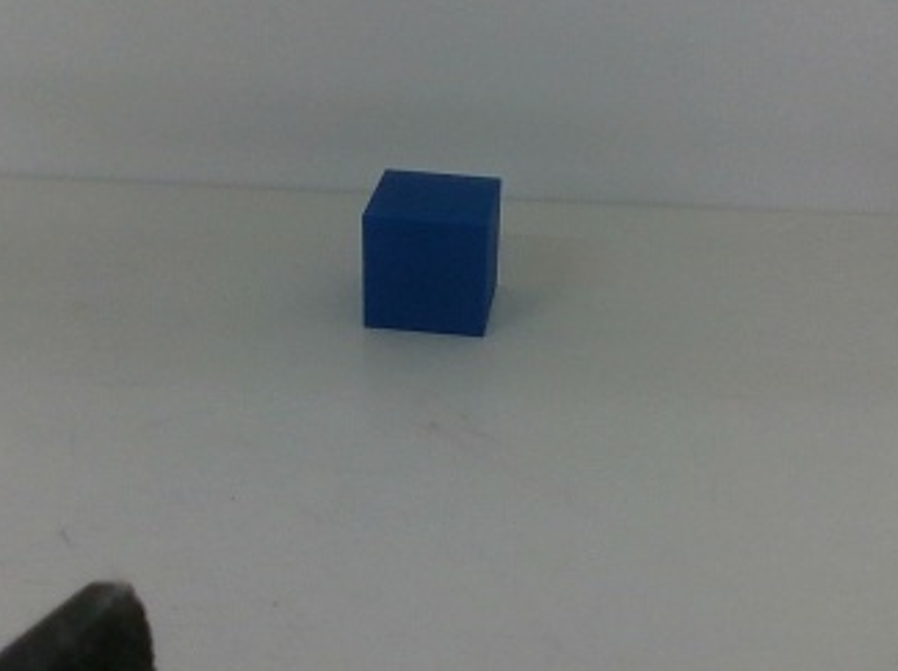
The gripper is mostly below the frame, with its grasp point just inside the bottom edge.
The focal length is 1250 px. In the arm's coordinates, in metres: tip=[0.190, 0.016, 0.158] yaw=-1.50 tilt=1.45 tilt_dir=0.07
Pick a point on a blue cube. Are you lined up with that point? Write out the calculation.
Blue cube: at (426, 252)
Spot straight below the gripper: below the image
Error right in the image ≈ -0.021 m
Error up in the image ≈ 0.357 m
Image right, in the arm's axes = (cos(yaw), sin(yaw)) = (cos(-1.50), sin(-1.50)) = (0.071, -0.997)
Image up, in the arm's axes = (-sin(yaw), cos(yaw)) = (0.997, 0.071)
Move = error right · image right + error up · image up = -0.021 · (0.071, -0.997) + 0.357 · (0.997, 0.071) = (0.354, 0.046) m
New position = tip + move = (0.190, 0.016) + (0.354, 0.046) = (0.544, 0.062) m
Length of the move = √(0.354² + 0.046²) = 0.357 m
Lined up (within 0.02 m)? 0.357 ≥ 0.02, so no
